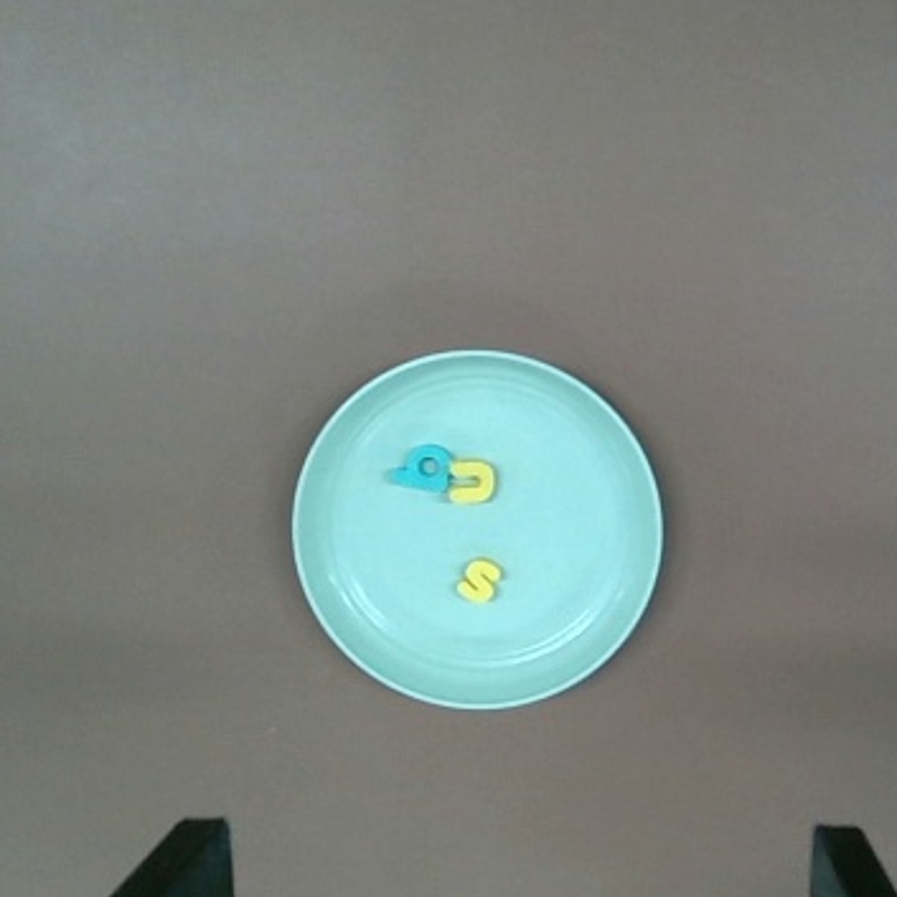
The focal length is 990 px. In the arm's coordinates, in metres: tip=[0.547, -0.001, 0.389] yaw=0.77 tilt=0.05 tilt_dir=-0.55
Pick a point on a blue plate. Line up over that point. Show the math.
Blue plate: at (570, 524)
Spot straight below the gripper: (560, 483)
Offset right in the picture ≈ 0.005 m
Offset up in the picture ≈ -0.023 m
Picture right, in the arm's axes = (cos(yaw), sin(yaw)) = (cos(0.77), sin(0.77)) = (0.718, 0.696)
Picture up, in the arm's axes = (-sin(yaw), cos(yaw)) = (-0.696, 0.718)
Move = offset right · picture right + offset up · picture up = 0.005 · (0.718, 0.696) + (-0.023) · (-0.696, 0.718) = (0.020, -0.013) m
Target = tip + move = (0.547, -0.001) + (0.020, -0.013) = (0.567, -0.014) m
Length of the move = √(0.020² + (-0.013)²) = 0.024 m
Lined up already (within 0.02 m)? 0.024 ≥ 0.02, so no
